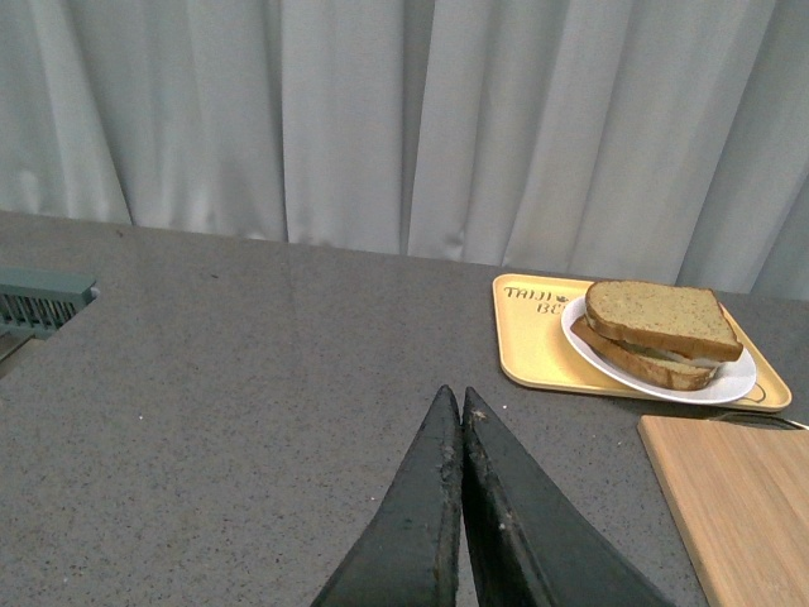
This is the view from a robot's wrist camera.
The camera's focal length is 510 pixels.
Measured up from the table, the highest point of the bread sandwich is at 7.8 cm.
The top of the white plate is 3.0 cm above the table.
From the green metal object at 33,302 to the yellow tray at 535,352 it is 63.4 cm.
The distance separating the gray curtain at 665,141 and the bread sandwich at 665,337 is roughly 27.6 cm.
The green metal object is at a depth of 64.4 cm.
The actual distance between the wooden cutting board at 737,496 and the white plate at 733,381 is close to 15.0 cm.
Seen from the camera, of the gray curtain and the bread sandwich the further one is the gray curtain.
